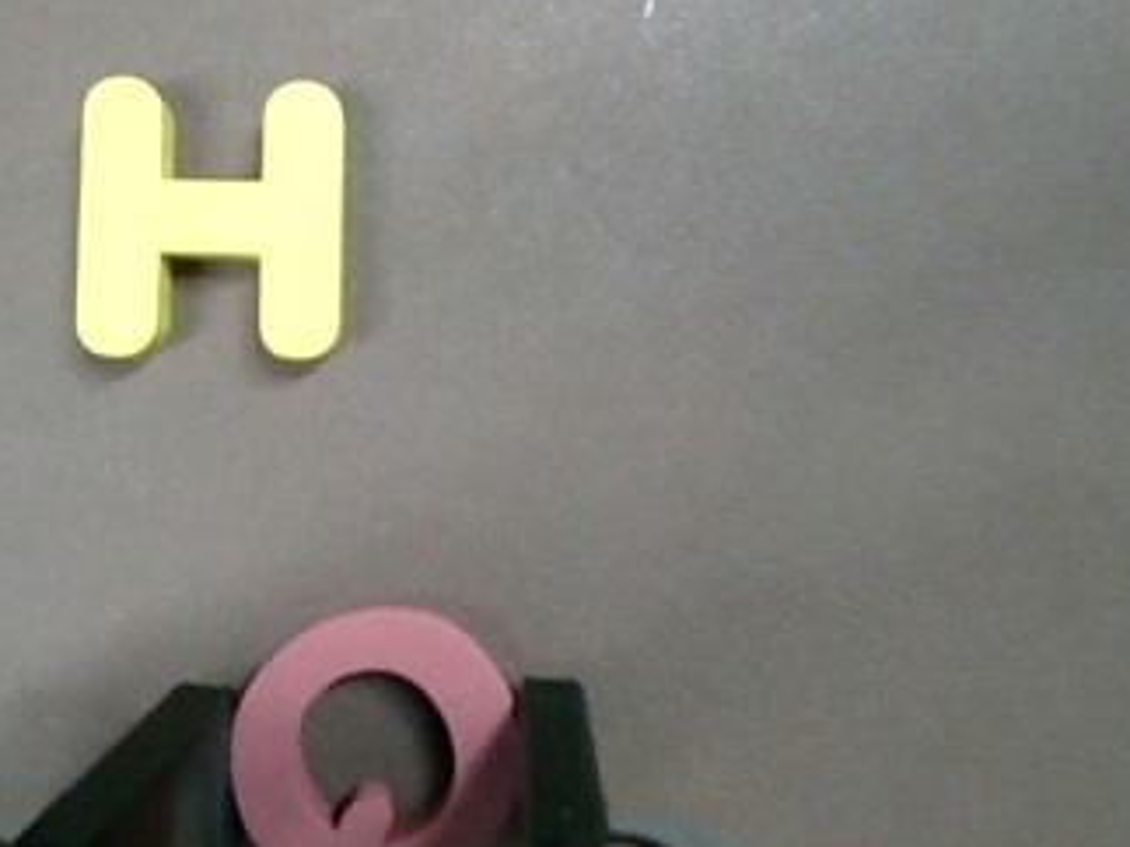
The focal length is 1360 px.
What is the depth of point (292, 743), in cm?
14.8
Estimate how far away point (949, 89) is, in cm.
16.8
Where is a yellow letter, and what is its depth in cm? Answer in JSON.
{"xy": [148, 215], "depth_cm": 15.2}
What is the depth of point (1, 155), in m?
0.158
